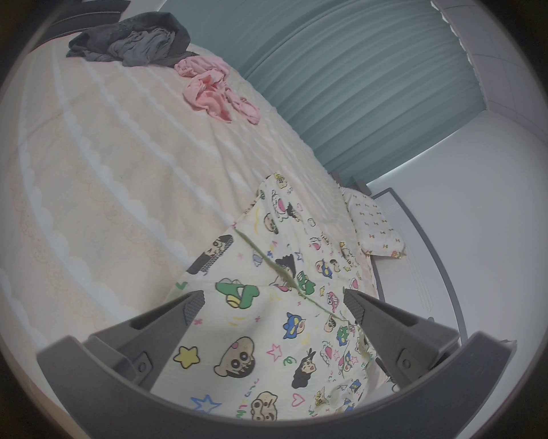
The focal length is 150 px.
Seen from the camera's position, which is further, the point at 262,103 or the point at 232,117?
the point at 262,103

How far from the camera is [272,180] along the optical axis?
323 mm

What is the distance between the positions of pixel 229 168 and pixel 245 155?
8.4 cm

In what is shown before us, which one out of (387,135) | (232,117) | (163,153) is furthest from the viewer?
(387,135)

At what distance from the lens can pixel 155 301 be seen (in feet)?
0.301

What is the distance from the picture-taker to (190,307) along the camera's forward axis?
0.247 feet

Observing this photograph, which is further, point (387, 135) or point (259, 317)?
point (387, 135)

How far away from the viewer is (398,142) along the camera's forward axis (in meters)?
1.161

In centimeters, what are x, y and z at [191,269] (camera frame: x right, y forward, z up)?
(-8.0, 12.9, -4.8)

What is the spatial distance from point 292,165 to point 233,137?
0.273 m

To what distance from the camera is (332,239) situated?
18.06 inches

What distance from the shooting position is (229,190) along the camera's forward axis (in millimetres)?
213

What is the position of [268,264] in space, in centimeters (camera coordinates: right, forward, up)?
(-0.6, 20.3, -6.3)

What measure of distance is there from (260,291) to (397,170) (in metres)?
1.874

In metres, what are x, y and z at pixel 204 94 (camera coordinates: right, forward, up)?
(-0.155, 0.251, 0.282)

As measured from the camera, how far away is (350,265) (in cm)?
41.9

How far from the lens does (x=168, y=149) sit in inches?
6.55

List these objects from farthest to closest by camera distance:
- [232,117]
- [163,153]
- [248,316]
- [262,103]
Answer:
[262,103] → [232,117] → [163,153] → [248,316]

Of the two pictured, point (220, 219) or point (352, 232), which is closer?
point (220, 219)

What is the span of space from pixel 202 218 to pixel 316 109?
1.478m

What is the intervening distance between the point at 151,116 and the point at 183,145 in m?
0.081

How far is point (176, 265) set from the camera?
0.121 m

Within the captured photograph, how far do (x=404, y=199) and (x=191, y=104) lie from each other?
154.9 centimetres
